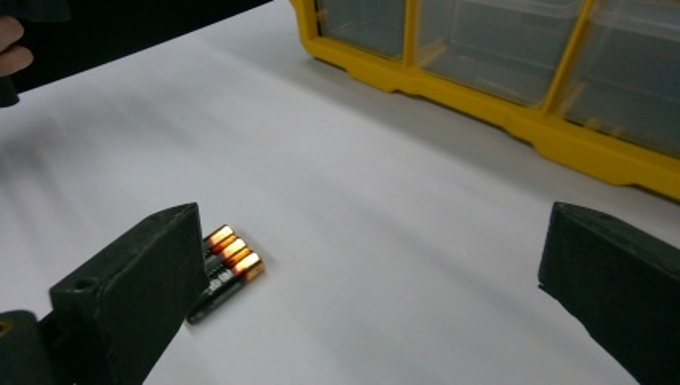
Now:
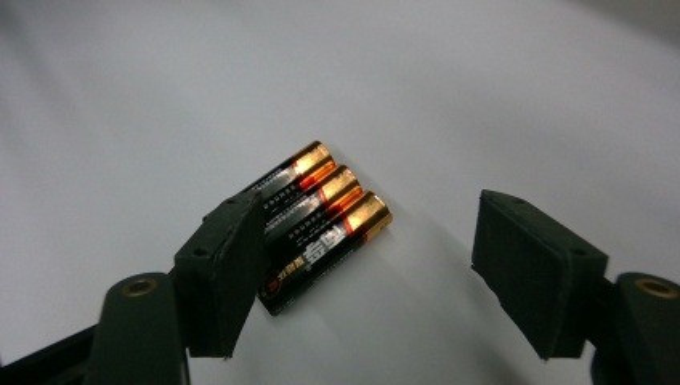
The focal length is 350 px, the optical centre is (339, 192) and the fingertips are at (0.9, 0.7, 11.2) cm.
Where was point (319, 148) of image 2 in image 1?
[226, 228]
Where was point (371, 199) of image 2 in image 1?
[251, 255]
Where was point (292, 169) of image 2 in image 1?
[209, 241]
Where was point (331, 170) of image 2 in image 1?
[231, 240]
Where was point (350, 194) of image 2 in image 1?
[241, 253]
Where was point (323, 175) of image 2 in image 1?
[226, 243]
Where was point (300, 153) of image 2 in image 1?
[214, 232]
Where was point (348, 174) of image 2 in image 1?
[241, 241]
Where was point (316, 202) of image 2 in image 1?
[221, 258]
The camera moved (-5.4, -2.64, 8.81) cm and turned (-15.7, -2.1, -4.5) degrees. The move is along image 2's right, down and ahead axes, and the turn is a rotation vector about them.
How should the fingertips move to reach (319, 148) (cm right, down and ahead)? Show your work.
Same point in image 1: (226, 228)
Lens distortion: small
With the camera's turn undone = (226, 228) rotated by (15.7, 2.1, 4.5) degrees = (240, 123)
Shift in x = 240 − 319 = -79 px
Pixels from centre = 240 − 339 = -99 px
Depth = (focal length × move right − pixels from centre × move ahead) / shift = (350 × (-5.4) − (-99) × 8.81) / (-79) = (-1890 − (-872.19)) / (-79) = -1017.81 / (-79) = 12.9 cm
Right of the camera = (x − centre x) × depth / focal length = (319 − 339) × 12.9 / 350 = -0.7 cm
Down from the camera = (y − centre y) × depth / focal length = (148 − 192) × 12.9 / 350 = -1.6 cm
Offset = (right, down, depth) − fingertips = (-0.7, -1.6, 12.9) − (0.9, 0.7, 11.2) = (-1.6, -2.3, 1.7) cm
Is that point where the fingertips would close? no
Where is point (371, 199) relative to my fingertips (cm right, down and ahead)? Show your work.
Same point in image 1: (251, 255)
Lens distortion: small
With the camera's turn undone = (251, 255) rotated by (15.7, 2.1, 4.5) degrees = (264, 152)
Shift in x = 264 − 371 = -107 px
Pixels from centre = 264 − 339 = -75 px
Depth = (focal length × move right − pixels from centre × move ahead) / shift = (350 × (-5.4) − (-75) × 8.81) / (-107) = (-1890 − (-660.75)) / (-107) = -1229.25 / (-107) = 11.5 cm
Right of the camera = (x − centre x) × depth / focal length = (371 − 339) × 11.5 / 350 = 1.1 cm
Down from the camera = (y − centre y) × depth / focal length = (199 − 192) × 11.5 / 350 = 0.2 cm
Offset = (right, down, depth) − fingertips = (1.1, 0.2, 11.5) − (0.9, 0.7, 11.2) = (0.2, -0.5, 0.3) cm
Is that point where the fingertips would close? yes
